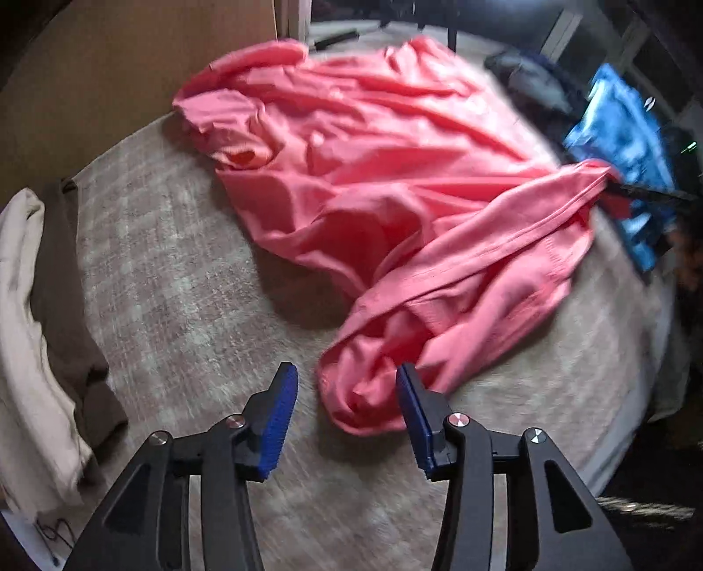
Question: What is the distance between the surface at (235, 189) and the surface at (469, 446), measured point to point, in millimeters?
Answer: 197

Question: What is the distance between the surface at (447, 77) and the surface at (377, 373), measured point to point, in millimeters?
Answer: 384

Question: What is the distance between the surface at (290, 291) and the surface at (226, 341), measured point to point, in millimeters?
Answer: 48

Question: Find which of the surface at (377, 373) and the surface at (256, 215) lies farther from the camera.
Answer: surface at (256, 215)

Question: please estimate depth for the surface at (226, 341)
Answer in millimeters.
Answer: 142

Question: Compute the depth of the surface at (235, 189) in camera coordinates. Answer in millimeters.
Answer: 171

